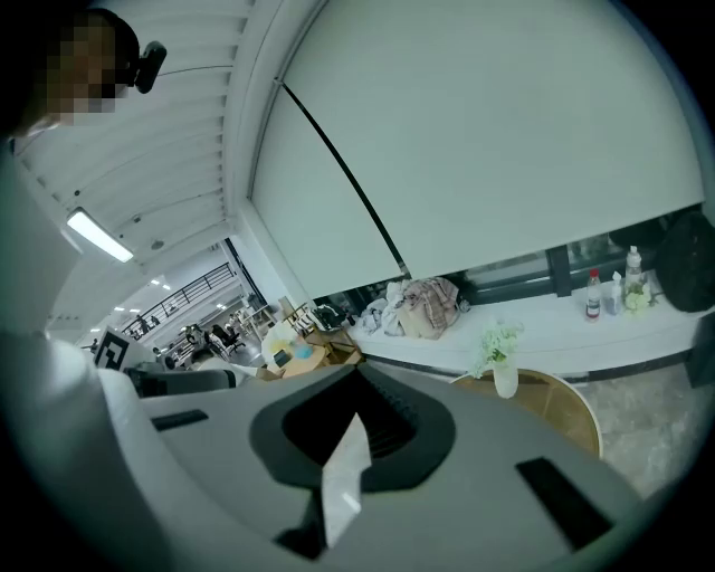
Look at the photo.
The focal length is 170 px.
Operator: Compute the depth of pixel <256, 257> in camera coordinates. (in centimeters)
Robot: ~266.1 centimeters.
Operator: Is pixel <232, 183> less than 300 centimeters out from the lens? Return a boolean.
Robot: True
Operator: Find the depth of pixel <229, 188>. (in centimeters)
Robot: ~183.4 centimeters.
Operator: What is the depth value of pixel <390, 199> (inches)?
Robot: ~35.8 inches.
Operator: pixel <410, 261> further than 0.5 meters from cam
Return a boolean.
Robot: True
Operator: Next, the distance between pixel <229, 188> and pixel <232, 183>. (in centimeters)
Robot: ~18.7 centimeters.
